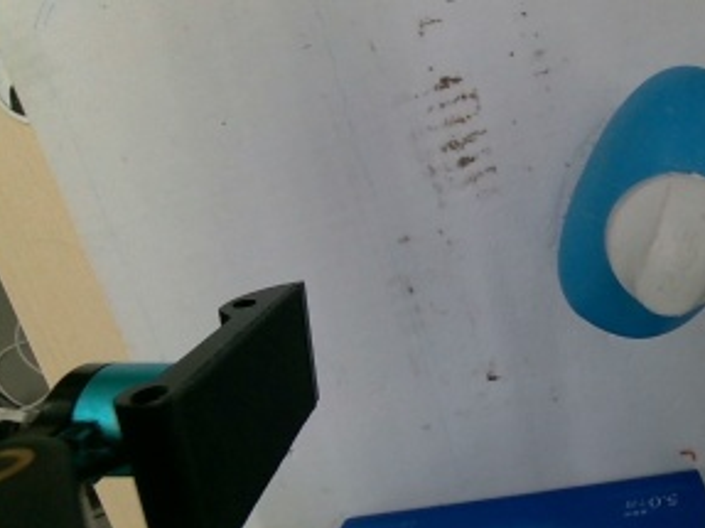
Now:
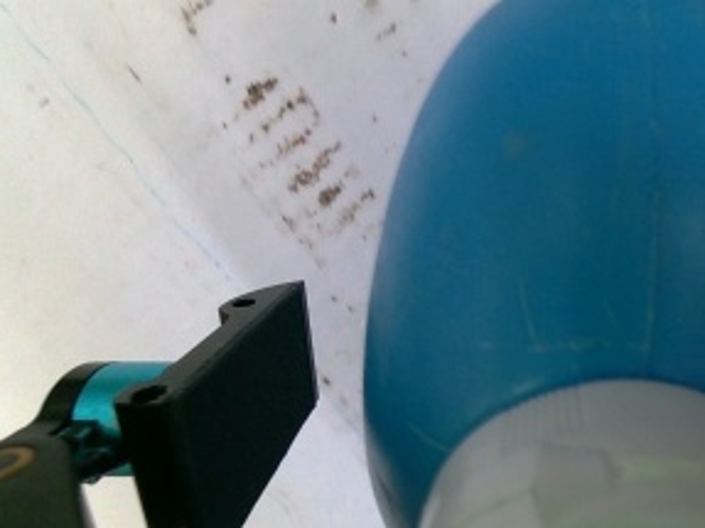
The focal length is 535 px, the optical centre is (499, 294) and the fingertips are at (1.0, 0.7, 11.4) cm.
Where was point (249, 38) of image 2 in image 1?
[455, 49]
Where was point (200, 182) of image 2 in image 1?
[383, 126]
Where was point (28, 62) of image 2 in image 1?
[309, 21]
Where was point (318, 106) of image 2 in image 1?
[481, 103]
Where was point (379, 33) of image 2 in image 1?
[537, 71]
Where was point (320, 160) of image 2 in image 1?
[469, 137]
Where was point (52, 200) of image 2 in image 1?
[280, 107]
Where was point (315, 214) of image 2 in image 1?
[451, 170]
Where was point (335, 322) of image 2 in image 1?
[433, 250]
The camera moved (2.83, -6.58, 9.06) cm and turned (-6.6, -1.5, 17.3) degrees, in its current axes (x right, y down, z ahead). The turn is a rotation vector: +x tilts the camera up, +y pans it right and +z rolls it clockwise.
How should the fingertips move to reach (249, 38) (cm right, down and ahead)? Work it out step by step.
In image 1: (455, 49)
Lens distortion: small
Corrected for the turn = (455, 49) rotated by (6.6, 1.5, -17.3) degrees = (382, -4)
Disparity in x = 382 - 249 = 133 px
Pixels from centre = 382 - 499 = -117 px
Depth = (focal length · move right - pixels from centre · move ahead) / disparity = (535 · 2.83 - (-117) · 9.06) / 133 = (1514.05 - (-1060.02)) / 133 = 2574.07 / 133 = 19.4 cm
Right of the camera ≈ -9.1 cm
Down from the camera ≈ -9.4 cm
Offset = (right, down, depth) - fingertips = (-9.1, -9.4, 19.4) - (1.0, 0.7, 11.4) = (-10.1, -10.1, 8.0) cm
Between the fingers? no
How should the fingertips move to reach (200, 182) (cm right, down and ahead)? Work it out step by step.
In image 1: (383, 126)
Lens distortion: small
Corrected for the turn = (383, 126) rotated by (6.6, 1.5, -17.3) degrees = (338, 100)
Disparity in x = 338 - 200 = 138 px
Pixels from centre = 338 - 499 = -161 px
Depth = (focal length · move right - pixels from centre · move ahead) / disparity = (535 · 2.83 - (-161) · 9.06) / 138 = (1514.05 - (-1458.66)) / 138 = 2972.71 / 138 = 21.5 cm
Right of the camera = (x - centre x) · depth / focal length = (200 - 499) · 21.5 / 535 = -12.0 cm
Down from the camera = (y - centre y) · depth / focal length = (182 - 294) · 21.5 / 535 = -4.5 cm
Offset = (right, down, depth) - fingertips = (-12.0, -4.5, 21.5) - (1.0, 0.7, 11.4) = (-13.0, -5.2, 10.1) cm
Between the fingers? no
